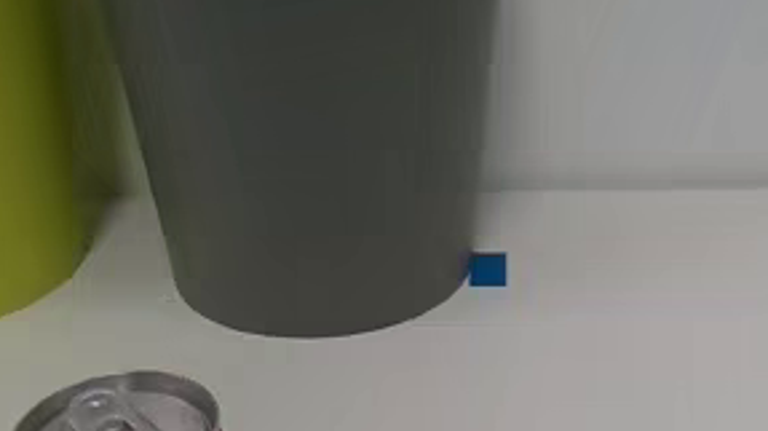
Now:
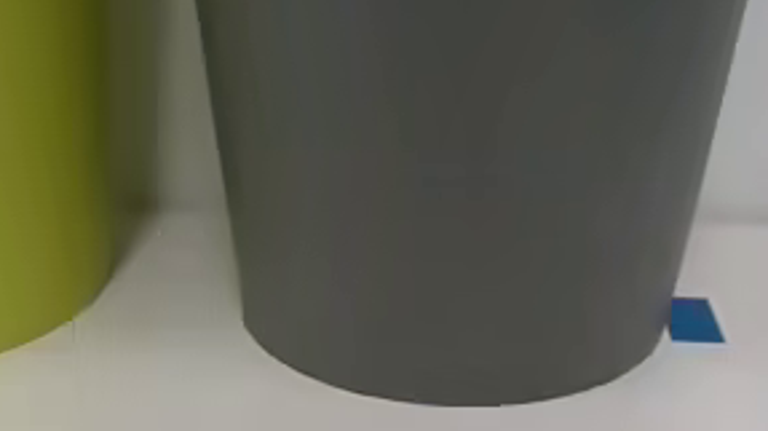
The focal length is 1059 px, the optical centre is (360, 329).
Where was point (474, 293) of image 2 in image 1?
[309, 264]
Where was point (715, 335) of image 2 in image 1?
[502, 281]
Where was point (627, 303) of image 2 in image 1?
[420, 264]
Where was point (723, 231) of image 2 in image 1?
[543, 196]
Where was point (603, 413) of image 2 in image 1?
[404, 339]
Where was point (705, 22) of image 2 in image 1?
[445, 82]
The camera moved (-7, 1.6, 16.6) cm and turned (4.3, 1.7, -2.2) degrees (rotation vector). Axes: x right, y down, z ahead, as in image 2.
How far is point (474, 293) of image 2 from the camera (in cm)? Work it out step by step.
Same point in image 1: (309, 264)
Lens distortion: small
With the camera's turn undone = (309, 264) rotated by (-4.3, -1.7, 2.2) degrees = (279, 341)
Shift in x = 279 - 474 = -195 px
Pixels from centre = 279 - 360 = -81 px
Depth = (focal length · move right - pixels from centre · move ahead) / shift = (1059 · (-7) - (-81) · 16.6) / (-195) = (-7413 - (-1344.6)) / (-195) = -6068.4 / (-195) = 31.1 cm
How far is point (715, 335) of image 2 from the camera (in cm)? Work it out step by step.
Same point in image 1: (502, 281)
Lens distortion: small
With the camera's turn undone = (502, 281) rotated by (-4.3, -1.7, 2.2) degrees = (470, 365)
Shift in x = 470 - 715 = -245 px
Pixels from centre = 470 - 360 = 110 px
Depth = (focal length · move right - pixels from centre · move ahead) / shift = (1059 · (-7) - 110 · 16.6) / (-245) = (-7413 - 1826) / (-245) = -9239 / (-245) = 37.7 cm
